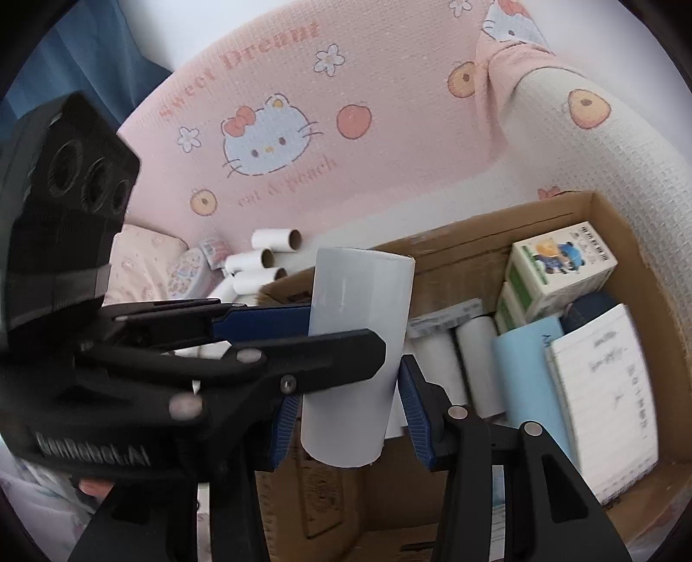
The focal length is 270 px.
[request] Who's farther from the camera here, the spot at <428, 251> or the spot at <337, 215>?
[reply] The spot at <337, 215>.
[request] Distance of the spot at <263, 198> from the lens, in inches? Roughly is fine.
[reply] ~20 inches.
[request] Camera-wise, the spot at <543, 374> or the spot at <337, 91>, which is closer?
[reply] The spot at <543, 374>.
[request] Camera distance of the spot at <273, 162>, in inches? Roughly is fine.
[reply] ~18 inches.
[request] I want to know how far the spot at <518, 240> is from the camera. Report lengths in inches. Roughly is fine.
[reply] ~7 inches.
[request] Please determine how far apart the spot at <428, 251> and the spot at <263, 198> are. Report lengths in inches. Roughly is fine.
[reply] ~17 inches.
